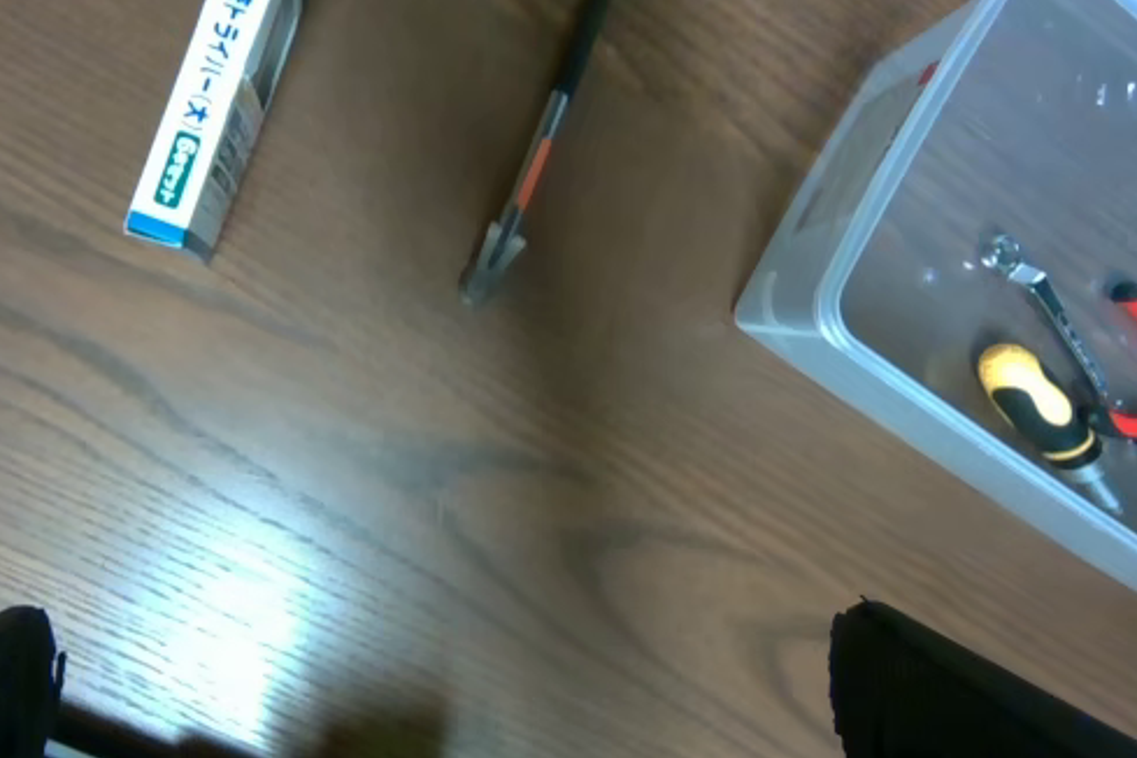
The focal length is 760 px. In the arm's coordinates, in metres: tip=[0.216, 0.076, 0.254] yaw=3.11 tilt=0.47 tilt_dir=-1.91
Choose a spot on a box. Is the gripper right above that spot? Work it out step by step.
Box: pixel (254, 1)
Where the gripper would land: (374, 440)
Offset right in the picture ≈ -0.049 m
Offset up in the picture ≈ 0.168 m
Picture right, in the arm's axes = (cos(yaw), sin(yaw)) = (cos(3.11), sin(3.11)) = (-1.000, 0.032)
Picture up, in the arm's axes = (-sin(yaw), cos(yaw)) = (-0.032, -1.000)
Move = offset right × picture right + offset up × picture up = -0.049 × (-1.000, 0.032) + 0.168 × (-0.032, -1.000) = (0.044, -0.170) m
New position = tip + move = (0.216, 0.076) + (0.044, -0.170) = (0.260, -0.094) m
Length of the move = √(0.044² + (-0.170)²) = 0.176 m
Lined up (within 0.02 m)? 0.176 ≥ 0.02, so no
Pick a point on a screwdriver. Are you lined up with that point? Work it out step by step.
Screwdriver: pixel (1028, 398)
Where the gripper would land: (374, 440)
Offset right in the picture ≈ 0.330 m
Offset up in the picture ≈ 0.022 m
Picture right, in the arm's axes = (cos(yaw), sin(yaw)) = (cos(3.11), sin(3.11)) = (-1.000, 0.032)
Picture up, in the arm's axes = (-sin(yaw), cos(yaw)) = (-0.032, -1.000)
Move = offset right × picture right + offset up × picture up = 0.330 × (-1.000, 0.032) + 0.022 × (-0.032, -1.000) = (-0.331, -0.011) m
New position = tip + move = (0.216, 0.076) + (-0.331, -0.011) = (-0.115, 0.065) m
Length of the move = √((-0.331)² + (-0.011)²) = 0.331 m
Lined up (within 0.02 m)? 0.331 ≥ 0.02, so no
